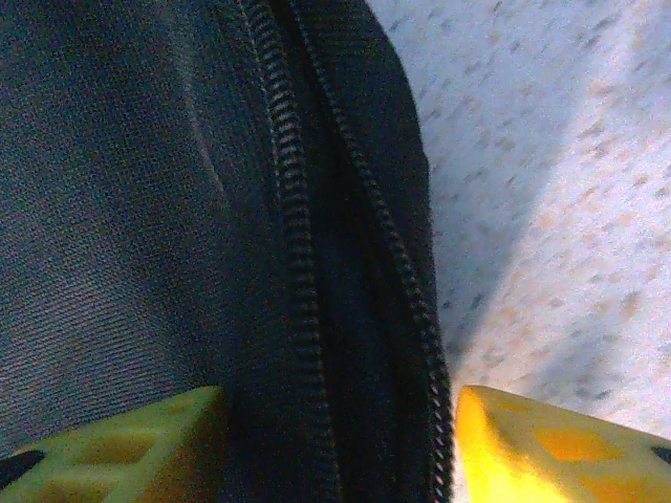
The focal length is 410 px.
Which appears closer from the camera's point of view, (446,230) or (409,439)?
(409,439)

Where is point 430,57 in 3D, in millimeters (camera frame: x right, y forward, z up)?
(27, 118, 57)

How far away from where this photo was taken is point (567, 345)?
4.03 inches

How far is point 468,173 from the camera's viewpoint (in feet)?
0.370

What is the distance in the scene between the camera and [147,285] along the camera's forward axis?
106 millimetres

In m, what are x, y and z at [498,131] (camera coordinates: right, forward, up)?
(0.044, 0.110, 0.034)

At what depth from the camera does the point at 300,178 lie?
86 millimetres

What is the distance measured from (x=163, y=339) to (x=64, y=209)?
0.157 ft

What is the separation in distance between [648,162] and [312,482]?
105 mm

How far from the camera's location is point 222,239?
3.90 inches

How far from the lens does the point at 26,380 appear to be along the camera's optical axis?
0.370 feet

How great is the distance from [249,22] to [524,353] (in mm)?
105

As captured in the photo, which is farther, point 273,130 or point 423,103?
point 423,103

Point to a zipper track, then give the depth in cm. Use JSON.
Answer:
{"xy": [287, 210], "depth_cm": 8.5}

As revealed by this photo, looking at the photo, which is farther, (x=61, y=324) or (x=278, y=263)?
(x=61, y=324)

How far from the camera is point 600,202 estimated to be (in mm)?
101

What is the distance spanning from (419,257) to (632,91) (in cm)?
6.7

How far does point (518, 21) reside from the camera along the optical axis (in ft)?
0.358
